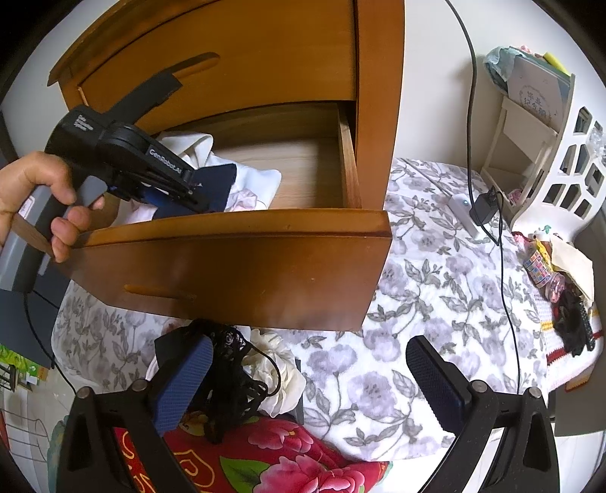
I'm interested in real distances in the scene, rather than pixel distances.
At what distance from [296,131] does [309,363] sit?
0.369 metres

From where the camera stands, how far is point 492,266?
0.370 meters

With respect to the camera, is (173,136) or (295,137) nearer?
(173,136)

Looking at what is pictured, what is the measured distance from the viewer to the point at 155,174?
142 mm

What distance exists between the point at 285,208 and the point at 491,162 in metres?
0.738

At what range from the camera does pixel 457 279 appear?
0.365 metres

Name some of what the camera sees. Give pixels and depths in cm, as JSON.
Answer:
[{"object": "floral bedspread", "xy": [436, 288], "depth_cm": 36.2}, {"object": "red flowered fabric", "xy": [265, 455], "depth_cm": 16.0}, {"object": "cream cloth", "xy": [280, 376], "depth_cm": 24.9}]

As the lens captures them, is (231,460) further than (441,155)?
No

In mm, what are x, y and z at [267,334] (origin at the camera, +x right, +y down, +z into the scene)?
(-56, 96, 320)

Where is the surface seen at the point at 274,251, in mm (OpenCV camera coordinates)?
(-17, -8, 119)

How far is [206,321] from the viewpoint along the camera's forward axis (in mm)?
231

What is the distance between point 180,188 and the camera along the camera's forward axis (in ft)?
0.561

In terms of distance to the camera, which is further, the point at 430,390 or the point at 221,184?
the point at 221,184

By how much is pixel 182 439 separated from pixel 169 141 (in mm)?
366

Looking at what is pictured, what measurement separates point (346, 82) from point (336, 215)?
185 millimetres

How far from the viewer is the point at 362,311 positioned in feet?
0.579

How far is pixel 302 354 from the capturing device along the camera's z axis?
328mm

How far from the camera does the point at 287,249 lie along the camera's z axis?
11.7 centimetres
